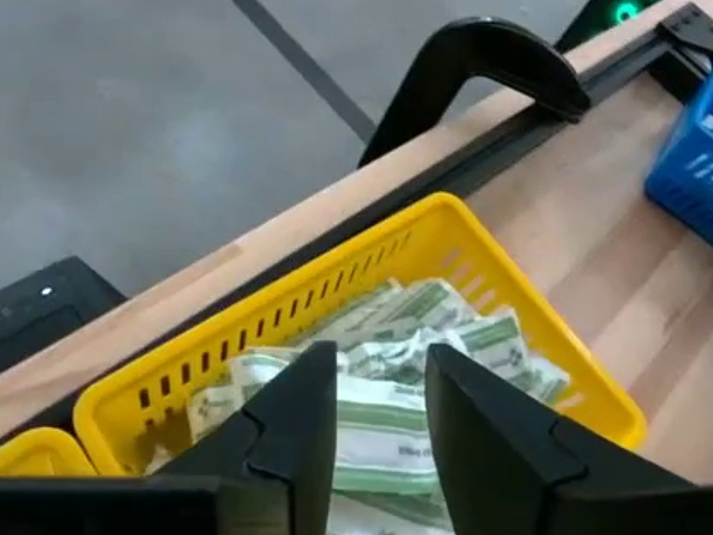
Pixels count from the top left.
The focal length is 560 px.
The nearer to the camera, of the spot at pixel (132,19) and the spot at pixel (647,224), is the spot at pixel (647,224).
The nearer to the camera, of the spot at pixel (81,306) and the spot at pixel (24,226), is the spot at pixel (81,306).
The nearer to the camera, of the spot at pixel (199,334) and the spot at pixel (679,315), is the spot at pixel (199,334).
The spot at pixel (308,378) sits 9 centimetres from the camera.
